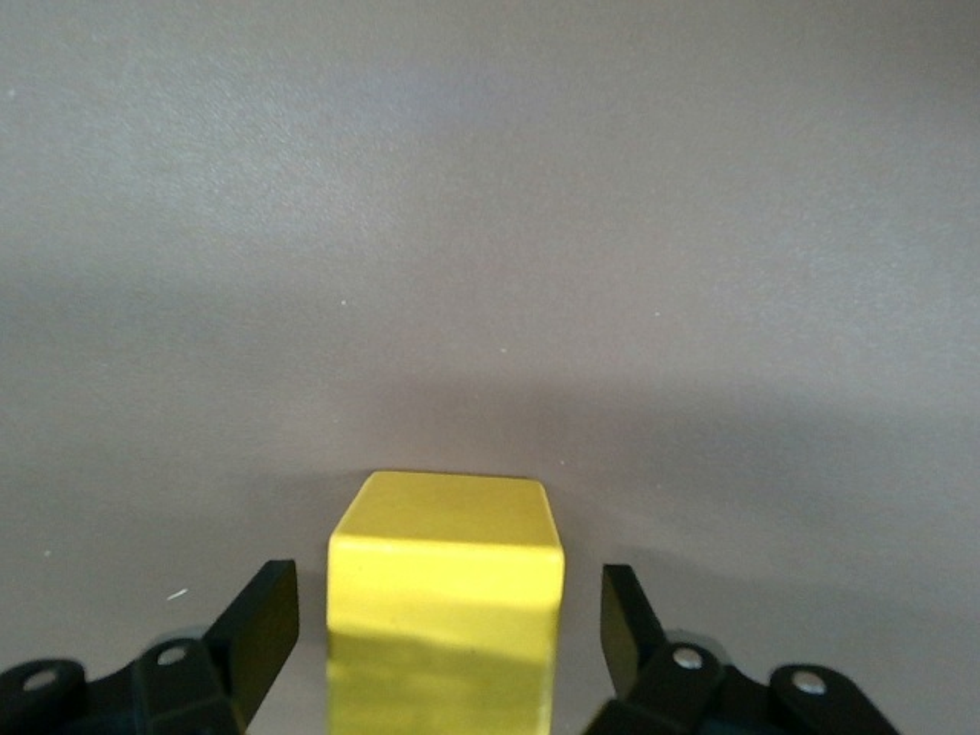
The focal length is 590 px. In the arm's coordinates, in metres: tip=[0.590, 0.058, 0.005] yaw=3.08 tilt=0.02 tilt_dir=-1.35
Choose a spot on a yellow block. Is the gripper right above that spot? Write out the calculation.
Yellow block: at (447, 562)
Going straight down, the gripper lands at: (454, 585)
Offset right in the image ≈ 0.001 m
Offset up in the image ≈ 0.022 m
Image right, in the arm's axes = (cos(yaw), sin(yaw)) = (cos(3.08), sin(3.08)) = (-0.998, 0.062)
Image up, in the arm's axes = (-sin(yaw), cos(yaw)) = (-0.062, -0.998)
Move = offset right × image right + offset up × image up = 0.001 × (-0.998, 0.062) + 0.022 × (-0.062, -0.998) = (-0.002, -0.022) m
Target = tip + move = (0.590, 0.058) + (-0.002, -0.022) = (0.588, 0.036) m
Length of the move = √((-0.002)² + (-0.022)²) = 0.022 m
Lined up (within 0.02 m)? 0.022 ≥ 0.02, so no
